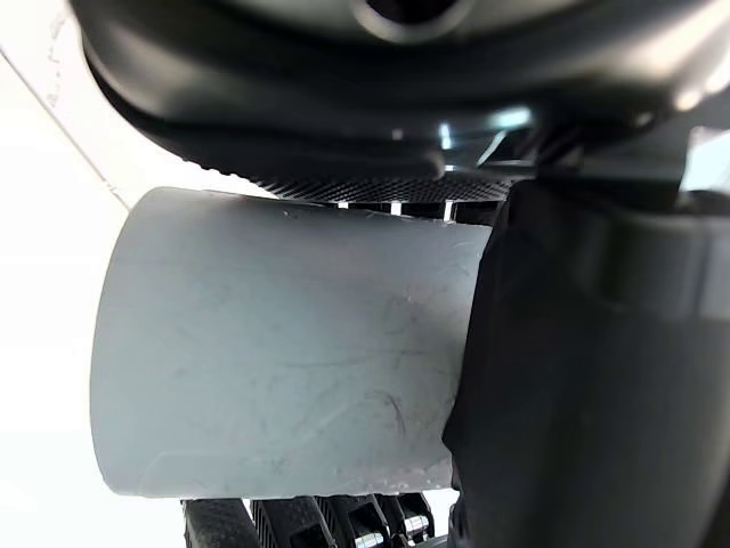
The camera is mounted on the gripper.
Prompt: Estimate depth: the cup at [286, 344].
A) 6.3 centimetres
B) 12.7 centimetres
Response: A) 6.3 centimetres

Prompt: What is the depth separation between pixel [648, 501] and pixel [472, 271], the farther of the two?
A) 5.5 centimetres
B) 3.1 centimetres
Response: B) 3.1 centimetres

Prompt: Guess how far pixel [451, 291] is from the lens.
A) 7.1 centimetres
B) 4.3 centimetres
C) 11.6 centimetres
Response: A) 7.1 centimetres

Prompt: Quick one: pixel [50, 185] nearer the lens than pixel [441, 135]?
A) Yes
B) No
Response: B) No

Prompt: Between pixel [253, 486] and pixel [676, 228], which is nearer the lens?
A) pixel [253, 486]
B) pixel [676, 228]
Response: B) pixel [676, 228]

